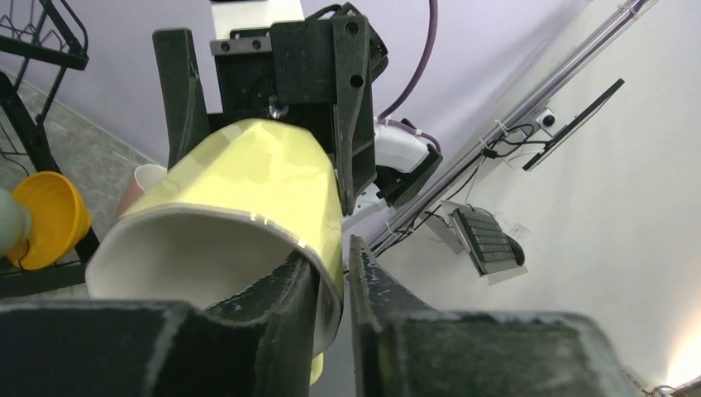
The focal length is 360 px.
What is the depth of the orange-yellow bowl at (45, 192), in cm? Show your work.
True size ≈ 12.2 cm
Opposite edges: (46, 266), (54, 172)
Size in the image = √((54 - 46)² + (266 - 172)²) = 94 px
Distance from the camera = focal length · true size / size in the image = 360 · 12.2 / 94 = 46.7 cm
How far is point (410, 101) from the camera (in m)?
0.82
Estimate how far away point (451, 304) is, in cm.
136.6
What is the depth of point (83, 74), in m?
0.74
